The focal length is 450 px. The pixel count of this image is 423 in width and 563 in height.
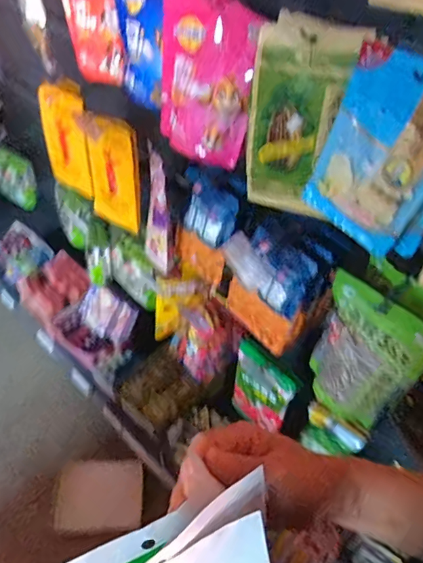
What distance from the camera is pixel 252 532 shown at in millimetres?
247

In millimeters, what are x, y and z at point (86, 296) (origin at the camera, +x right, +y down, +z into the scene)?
(-421, 49, 1524)

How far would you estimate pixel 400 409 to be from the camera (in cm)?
73.2

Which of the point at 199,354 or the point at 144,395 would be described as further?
the point at 144,395

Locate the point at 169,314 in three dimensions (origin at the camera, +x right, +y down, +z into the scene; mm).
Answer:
(-110, 88, 1194)

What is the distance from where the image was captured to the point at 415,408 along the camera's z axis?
2.340 feet

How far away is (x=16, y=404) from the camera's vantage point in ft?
5.055

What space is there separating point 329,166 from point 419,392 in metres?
0.372

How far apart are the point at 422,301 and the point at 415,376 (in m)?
0.112

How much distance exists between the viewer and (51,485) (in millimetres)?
1315

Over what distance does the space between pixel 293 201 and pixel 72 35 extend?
0.566 meters

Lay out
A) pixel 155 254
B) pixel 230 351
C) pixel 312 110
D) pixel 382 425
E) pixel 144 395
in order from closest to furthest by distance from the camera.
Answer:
pixel 312 110, pixel 382 425, pixel 155 254, pixel 230 351, pixel 144 395

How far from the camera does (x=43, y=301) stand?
1510 mm

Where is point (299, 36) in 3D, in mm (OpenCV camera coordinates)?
(106, -295, 544)

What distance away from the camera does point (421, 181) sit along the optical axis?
502 millimetres

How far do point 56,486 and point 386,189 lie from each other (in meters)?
1.245

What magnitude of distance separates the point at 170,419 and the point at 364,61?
41.45 inches

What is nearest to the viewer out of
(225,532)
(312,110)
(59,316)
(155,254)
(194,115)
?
(225,532)

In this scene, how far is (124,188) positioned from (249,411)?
1.920 feet

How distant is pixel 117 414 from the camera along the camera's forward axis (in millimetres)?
1386

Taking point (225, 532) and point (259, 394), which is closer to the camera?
point (225, 532)

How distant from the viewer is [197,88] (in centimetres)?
67.5

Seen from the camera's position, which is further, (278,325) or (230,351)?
(230,351)
